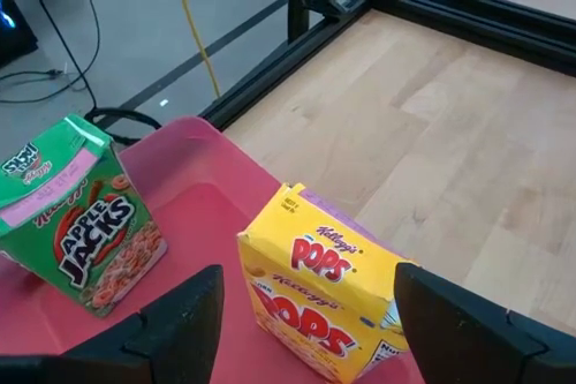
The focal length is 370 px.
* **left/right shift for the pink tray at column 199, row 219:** Left: 7.2 cm.
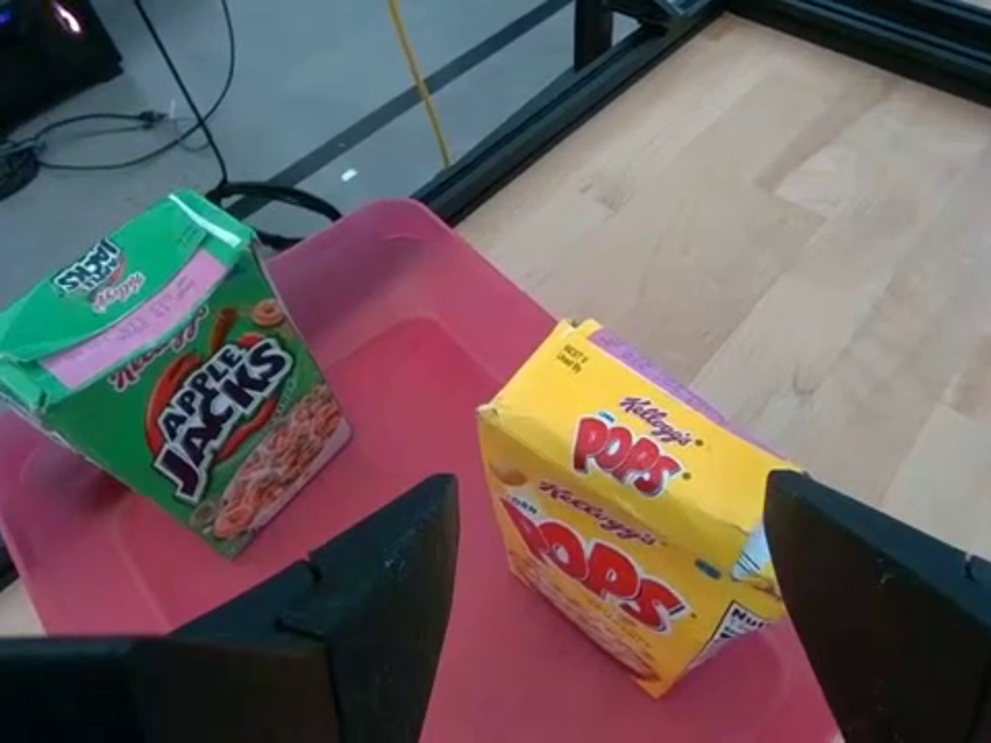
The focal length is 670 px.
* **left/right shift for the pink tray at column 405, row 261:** Left: 7.6 cm.
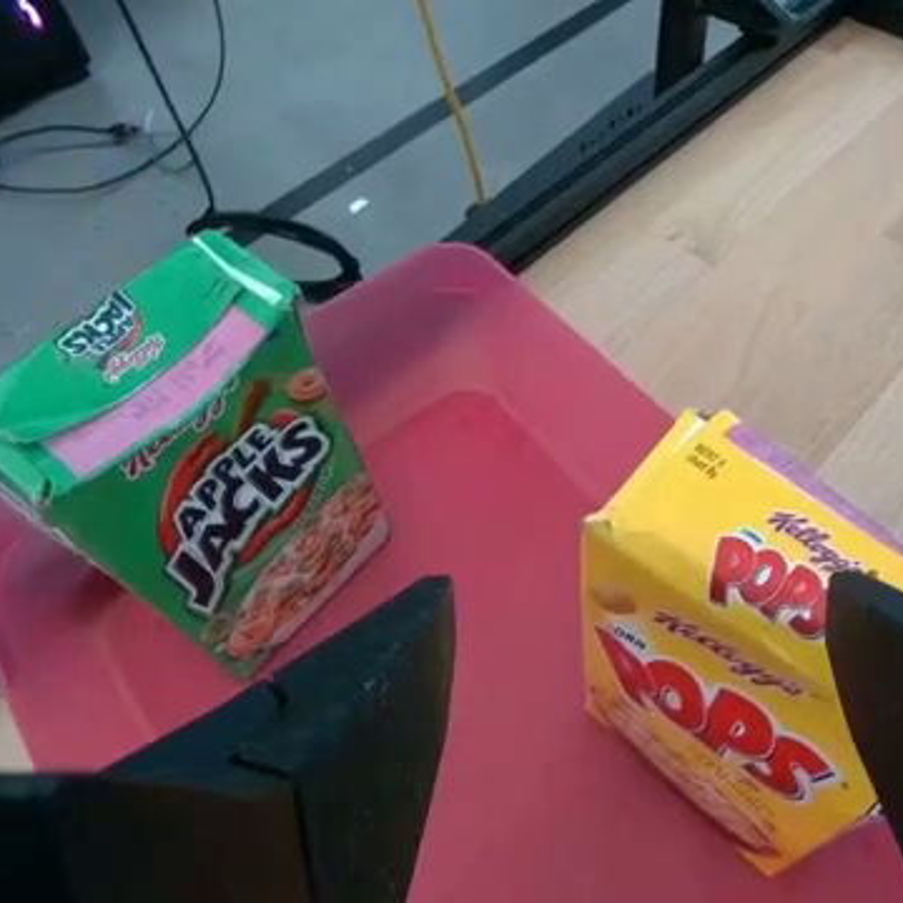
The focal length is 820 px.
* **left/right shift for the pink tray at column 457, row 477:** Left: 5.0 cm.
